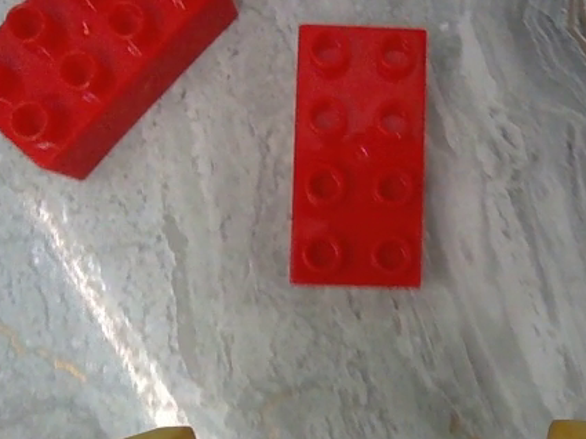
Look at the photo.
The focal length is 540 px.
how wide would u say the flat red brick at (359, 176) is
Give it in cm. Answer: ~3.2 cm
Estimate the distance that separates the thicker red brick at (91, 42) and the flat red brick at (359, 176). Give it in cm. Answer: ~7.2 cm
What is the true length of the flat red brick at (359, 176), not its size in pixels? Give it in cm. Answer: ~6.3 cm
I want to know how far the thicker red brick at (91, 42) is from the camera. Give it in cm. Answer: ~12.8 cm
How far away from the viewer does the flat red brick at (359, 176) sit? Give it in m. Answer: ~0.129 m
